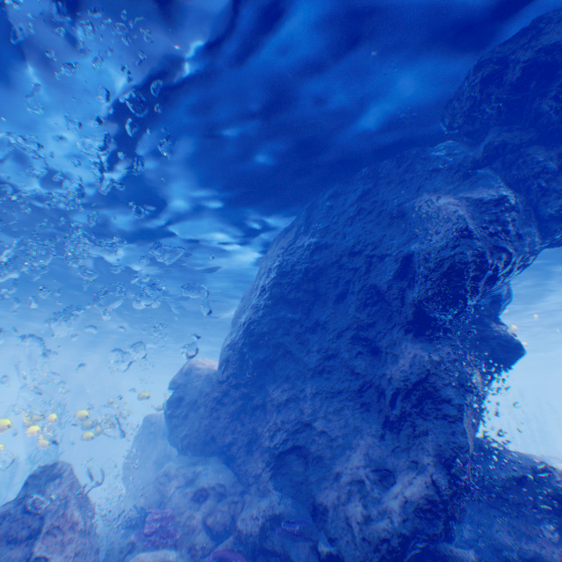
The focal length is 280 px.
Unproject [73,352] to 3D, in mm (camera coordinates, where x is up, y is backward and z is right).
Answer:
(-7724, -30328, -22414)

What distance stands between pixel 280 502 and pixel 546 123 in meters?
10.7

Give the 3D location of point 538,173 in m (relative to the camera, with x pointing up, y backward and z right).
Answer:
(2.37, -6.19, 5.68)

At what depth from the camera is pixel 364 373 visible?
7.56 m

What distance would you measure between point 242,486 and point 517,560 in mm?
6803

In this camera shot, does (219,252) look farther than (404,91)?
Yes

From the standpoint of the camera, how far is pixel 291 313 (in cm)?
934

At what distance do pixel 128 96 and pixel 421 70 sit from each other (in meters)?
6.47

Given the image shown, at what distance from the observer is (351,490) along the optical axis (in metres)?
6.07

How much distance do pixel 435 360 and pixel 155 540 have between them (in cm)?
850

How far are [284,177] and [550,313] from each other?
25.0 metres

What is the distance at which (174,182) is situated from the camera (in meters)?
8.72

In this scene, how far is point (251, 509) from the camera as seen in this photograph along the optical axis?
7465mm

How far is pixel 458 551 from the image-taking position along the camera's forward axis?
5.44 metres

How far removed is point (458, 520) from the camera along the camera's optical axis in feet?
19.5

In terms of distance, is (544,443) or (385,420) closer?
(385,420)

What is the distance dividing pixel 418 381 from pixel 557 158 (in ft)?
18.7

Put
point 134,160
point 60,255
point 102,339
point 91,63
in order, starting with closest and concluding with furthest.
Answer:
1. point 91,63
2. point 134,160
3. point 60,255
4. point 102,339

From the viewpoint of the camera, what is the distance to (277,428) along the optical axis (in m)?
8.26

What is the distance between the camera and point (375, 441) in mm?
6680

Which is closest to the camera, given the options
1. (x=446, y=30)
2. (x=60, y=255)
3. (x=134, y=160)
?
(x=446, y=30)

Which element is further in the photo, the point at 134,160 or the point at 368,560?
the point at 134,160

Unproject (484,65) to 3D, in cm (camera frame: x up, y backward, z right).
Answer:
(444, -579, 419)
